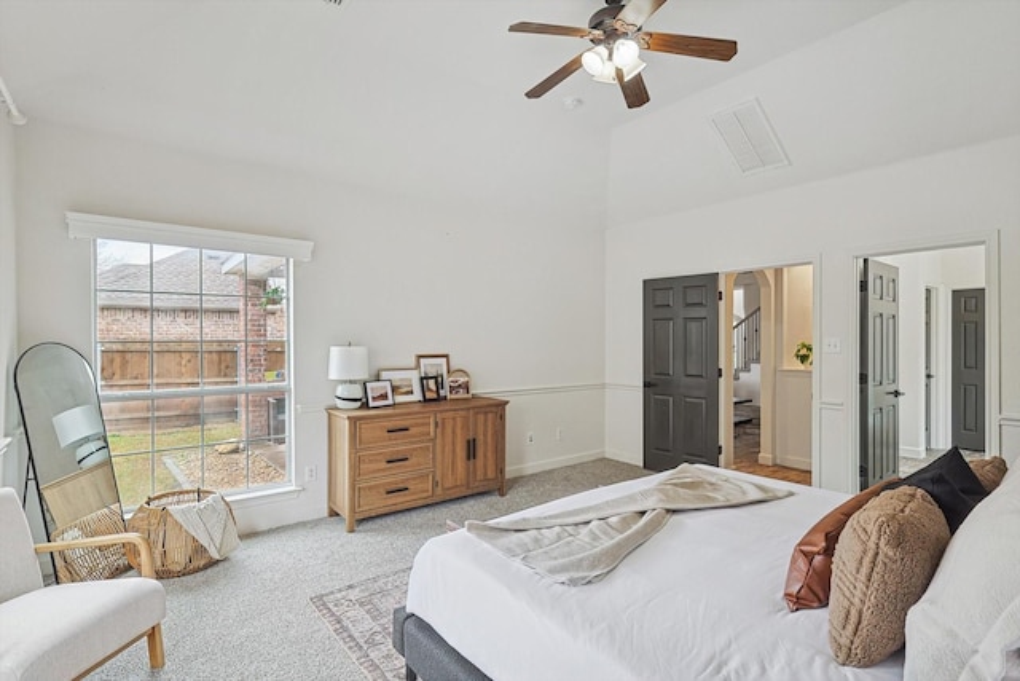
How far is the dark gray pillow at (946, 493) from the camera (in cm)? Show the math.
Endpoints: (895, 481), (954, 533)
Physical size ~ 25.2 cm
Size in the image = sqrt((954 - 895)**2 + (533 - 481)**2) = 79 px
Focal length ~ 520 px
Distance from the camera = focal length * physical size / size in the image = 520 * 25.2 / 79 = 165.9 cm
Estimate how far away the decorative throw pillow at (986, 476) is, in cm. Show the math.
Endpoints: (971, 459), (990, 492)
Physical size ~ 14.2 cm
Size in the image = sqrt((990 - 971)**2 + (492 - 459)**2) = 38 px
Distance from the camera = focal length * physical size / size in the image = 520 * 14.2 / 38 = 194.3 cm
